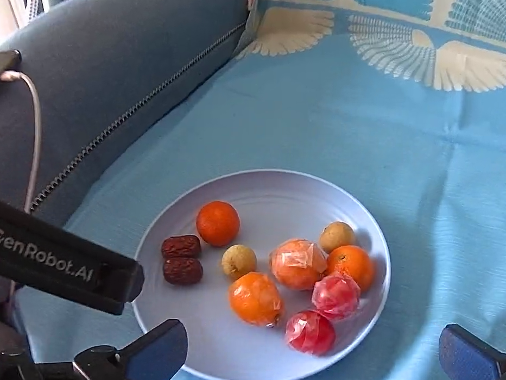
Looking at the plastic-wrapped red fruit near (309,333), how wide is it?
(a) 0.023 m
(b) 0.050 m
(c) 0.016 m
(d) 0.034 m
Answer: d
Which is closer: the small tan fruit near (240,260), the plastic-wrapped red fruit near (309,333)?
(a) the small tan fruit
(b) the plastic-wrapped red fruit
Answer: b
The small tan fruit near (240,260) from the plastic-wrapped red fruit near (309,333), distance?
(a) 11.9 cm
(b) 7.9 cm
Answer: b
